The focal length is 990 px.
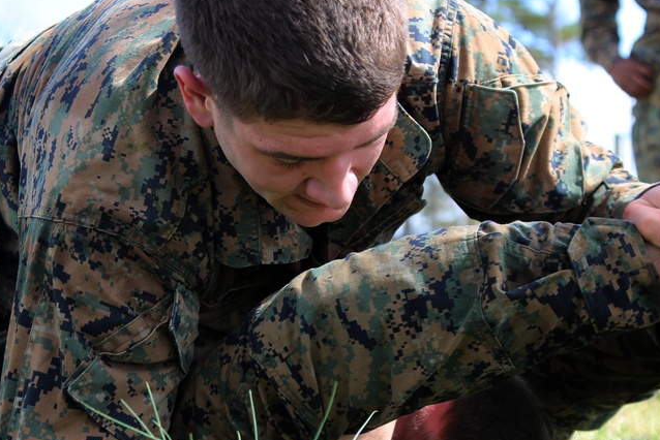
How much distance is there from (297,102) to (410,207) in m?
0.80

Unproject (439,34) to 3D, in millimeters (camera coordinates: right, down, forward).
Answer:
(256, -435, 2327)

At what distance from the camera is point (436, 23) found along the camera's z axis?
7.70 feet

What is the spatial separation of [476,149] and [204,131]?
66cm

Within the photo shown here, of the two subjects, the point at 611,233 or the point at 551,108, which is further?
the point at 551,108

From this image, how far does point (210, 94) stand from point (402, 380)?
26.5 inches

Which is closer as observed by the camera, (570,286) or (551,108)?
(570,286)

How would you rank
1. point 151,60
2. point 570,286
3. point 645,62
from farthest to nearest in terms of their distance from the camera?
point 645,62 > point 151,60 > point 570,286

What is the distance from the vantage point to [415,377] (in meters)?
1.88

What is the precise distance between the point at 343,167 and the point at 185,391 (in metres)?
0.60

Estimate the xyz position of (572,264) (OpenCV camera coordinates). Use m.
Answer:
(0.44, 0.08, 1.81)

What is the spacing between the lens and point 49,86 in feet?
7.19

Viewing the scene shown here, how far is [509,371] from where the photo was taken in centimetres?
190

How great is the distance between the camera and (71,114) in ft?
6.76

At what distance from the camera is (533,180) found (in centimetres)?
236

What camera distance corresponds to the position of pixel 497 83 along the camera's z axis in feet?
7.60

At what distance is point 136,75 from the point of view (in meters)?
2.08

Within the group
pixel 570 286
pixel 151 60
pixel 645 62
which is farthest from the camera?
pixel 645 62

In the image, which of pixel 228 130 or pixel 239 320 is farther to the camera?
pixel 239 320

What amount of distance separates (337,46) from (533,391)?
3.43ft

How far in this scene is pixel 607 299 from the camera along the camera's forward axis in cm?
179

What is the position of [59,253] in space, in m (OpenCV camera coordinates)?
(-0.53, 0.07, 1.94)

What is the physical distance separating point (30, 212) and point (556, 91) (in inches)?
49.6
